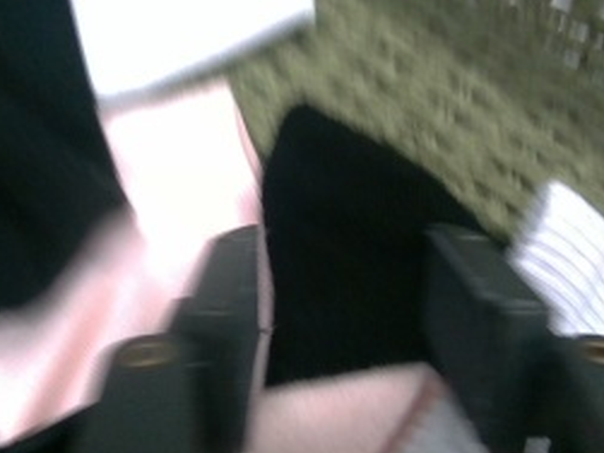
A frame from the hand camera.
the ribbed white sock at (593,271) observed depth	0.13 meters
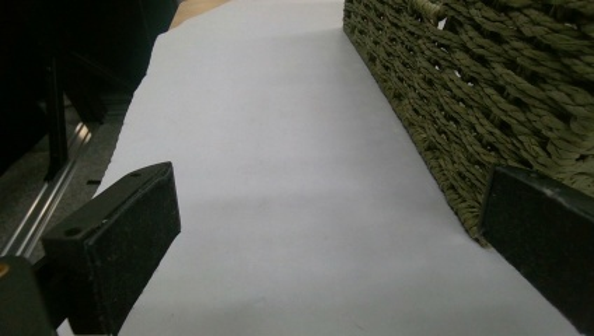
the spot at pixel (112,67) observed depth	1.17 meters
